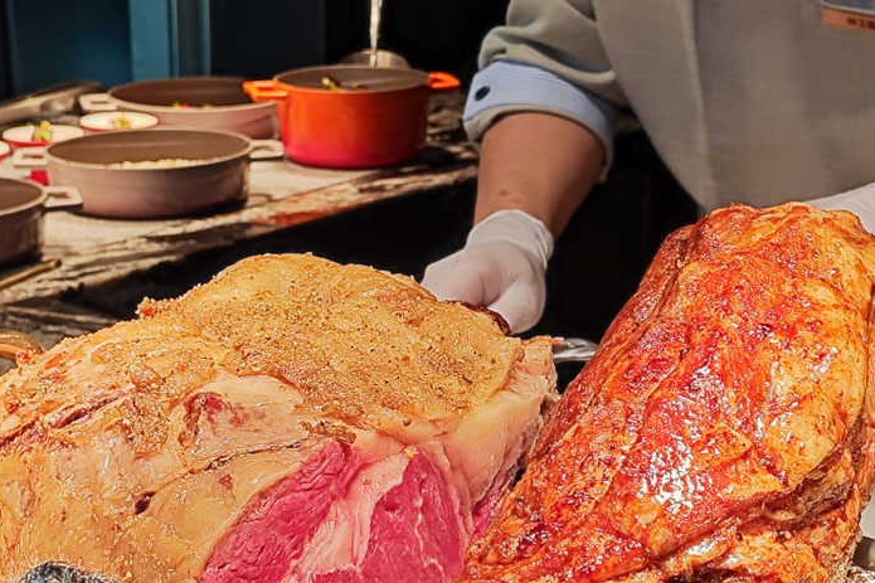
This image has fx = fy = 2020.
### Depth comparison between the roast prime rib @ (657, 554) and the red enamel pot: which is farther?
I'd go with the red enamel pot.

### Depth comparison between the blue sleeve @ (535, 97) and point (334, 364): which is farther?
I'd go with the blue sleeve @ (535, 97).

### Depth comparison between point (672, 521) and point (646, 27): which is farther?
I'd go with point (646, 27).

